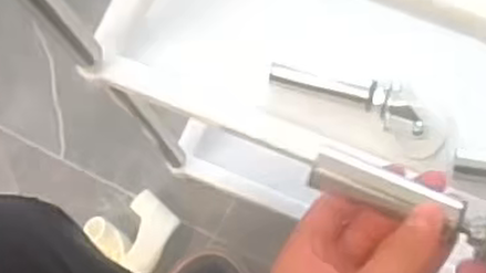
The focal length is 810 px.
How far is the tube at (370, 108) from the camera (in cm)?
56.1
